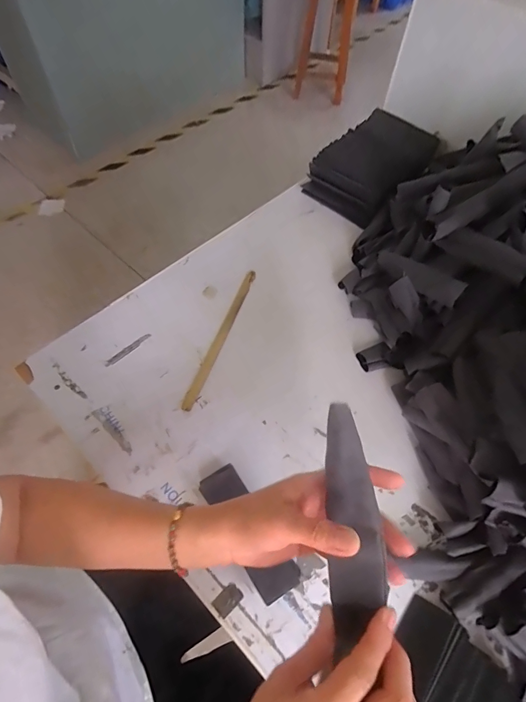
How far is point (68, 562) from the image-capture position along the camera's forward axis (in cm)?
33.5

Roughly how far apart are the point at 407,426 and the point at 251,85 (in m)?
2.619

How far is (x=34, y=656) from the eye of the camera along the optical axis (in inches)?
9.57

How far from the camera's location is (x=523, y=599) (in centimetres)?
38.1

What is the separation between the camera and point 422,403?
1.598 ft

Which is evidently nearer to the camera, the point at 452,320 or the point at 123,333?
the point at 452,320

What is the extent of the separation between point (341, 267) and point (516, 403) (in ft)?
1.249

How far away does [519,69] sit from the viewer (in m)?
0.677

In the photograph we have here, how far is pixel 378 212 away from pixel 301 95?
220.6 cm

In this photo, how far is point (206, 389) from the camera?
54.9 cm

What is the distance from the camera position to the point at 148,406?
0.531 m

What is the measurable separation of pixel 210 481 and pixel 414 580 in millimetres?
263

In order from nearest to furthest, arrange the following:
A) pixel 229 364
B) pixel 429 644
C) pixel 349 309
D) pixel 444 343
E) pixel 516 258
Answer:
pixel 429 644 → pixel 516 258 → pixel 444 343 → pixel 229 364 → pixel 349 309

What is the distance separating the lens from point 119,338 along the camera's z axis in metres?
0.589

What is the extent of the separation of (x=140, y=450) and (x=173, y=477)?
0.058m

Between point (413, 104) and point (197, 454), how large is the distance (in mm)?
781

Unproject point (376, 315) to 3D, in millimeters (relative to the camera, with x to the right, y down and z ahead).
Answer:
(172, -47, 612)

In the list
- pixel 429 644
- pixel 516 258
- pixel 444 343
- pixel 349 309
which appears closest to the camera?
pixel 429 644

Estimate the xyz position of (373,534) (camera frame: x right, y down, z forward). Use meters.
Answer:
(0.083, 0.142, 0.283)

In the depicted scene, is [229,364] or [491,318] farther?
[229,364]

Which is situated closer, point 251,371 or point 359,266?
point 251,371

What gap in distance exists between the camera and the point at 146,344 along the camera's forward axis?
1.937 ft

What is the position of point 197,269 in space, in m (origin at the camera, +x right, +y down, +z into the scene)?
(-0.113, -0.129, 0.668)
